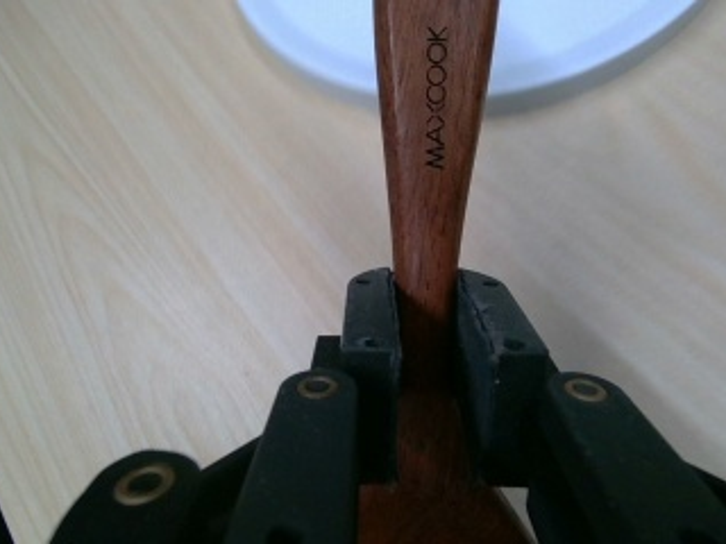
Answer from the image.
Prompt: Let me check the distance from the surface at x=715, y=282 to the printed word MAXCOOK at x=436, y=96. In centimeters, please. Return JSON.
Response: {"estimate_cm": 12.2}

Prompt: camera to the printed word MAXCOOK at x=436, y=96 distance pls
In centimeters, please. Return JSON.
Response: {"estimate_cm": 7.9}

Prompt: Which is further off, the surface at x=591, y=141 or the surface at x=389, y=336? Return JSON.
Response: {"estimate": "surface at x=591, y=141"}

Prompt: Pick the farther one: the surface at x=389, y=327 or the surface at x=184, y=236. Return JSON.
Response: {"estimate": "surface at x=184, y=236"}

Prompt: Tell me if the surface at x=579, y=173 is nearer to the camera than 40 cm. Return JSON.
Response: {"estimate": true}

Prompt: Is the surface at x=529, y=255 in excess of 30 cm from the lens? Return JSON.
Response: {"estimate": false}

